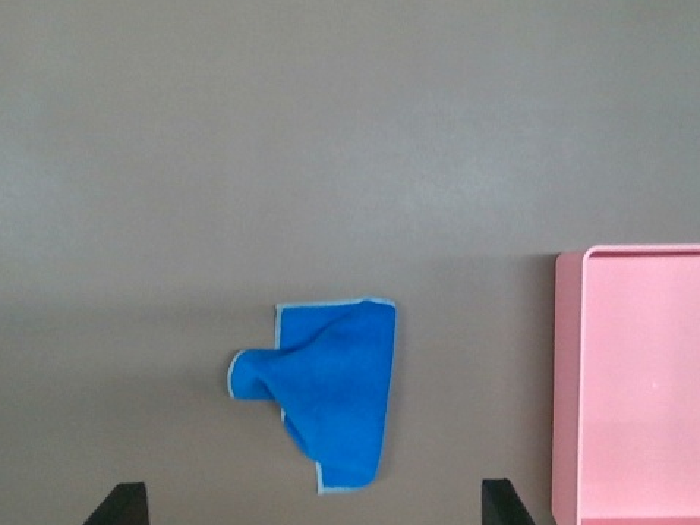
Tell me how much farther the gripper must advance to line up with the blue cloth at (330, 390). Something like 16.5 in.
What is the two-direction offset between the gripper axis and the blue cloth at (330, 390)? It's 0.4 in left and 4.0 in down in the gripper's frame.
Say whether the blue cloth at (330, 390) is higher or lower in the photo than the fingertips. The blue cloth at (330, 390) is higher in the photo.
